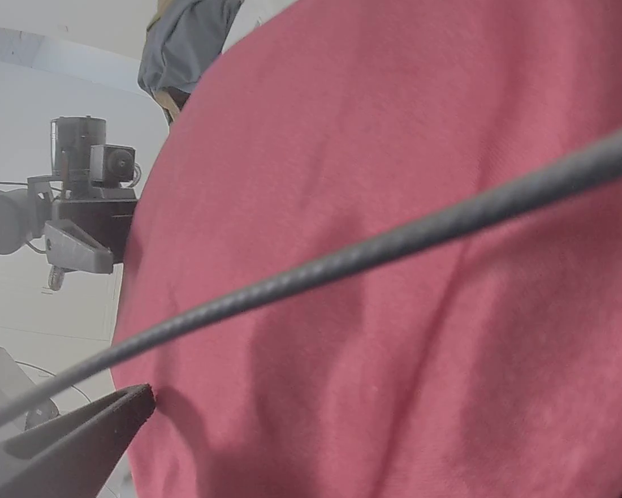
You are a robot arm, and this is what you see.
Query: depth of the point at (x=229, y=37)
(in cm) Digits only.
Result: 46.9
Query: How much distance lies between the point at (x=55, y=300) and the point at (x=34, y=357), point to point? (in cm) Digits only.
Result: 54.3
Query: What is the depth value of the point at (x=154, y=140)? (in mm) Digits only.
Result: 2692
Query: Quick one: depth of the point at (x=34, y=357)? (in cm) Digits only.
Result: 175.4
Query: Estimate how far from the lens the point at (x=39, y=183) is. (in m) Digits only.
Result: 0.211
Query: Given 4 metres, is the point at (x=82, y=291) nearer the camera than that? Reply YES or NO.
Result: YES
